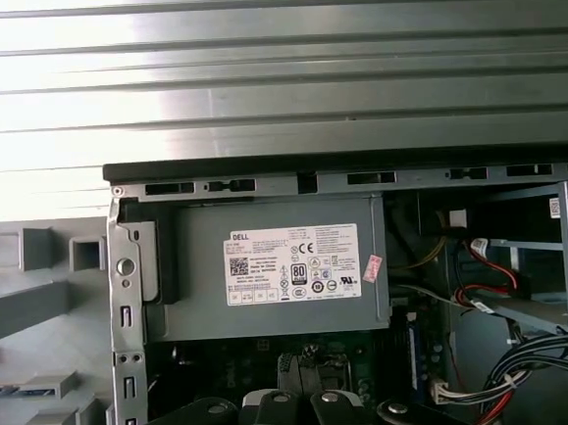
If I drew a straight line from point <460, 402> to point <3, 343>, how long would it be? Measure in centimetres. Approximately 41.9 centimetres
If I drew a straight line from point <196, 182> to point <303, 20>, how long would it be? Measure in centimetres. Approximately 25.9 centimetres
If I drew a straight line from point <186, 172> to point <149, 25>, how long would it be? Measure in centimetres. Approximately 25.2 centimetres
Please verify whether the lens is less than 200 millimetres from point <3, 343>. No
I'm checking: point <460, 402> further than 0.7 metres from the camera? No
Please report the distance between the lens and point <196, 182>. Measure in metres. Approximately 0.213 metres
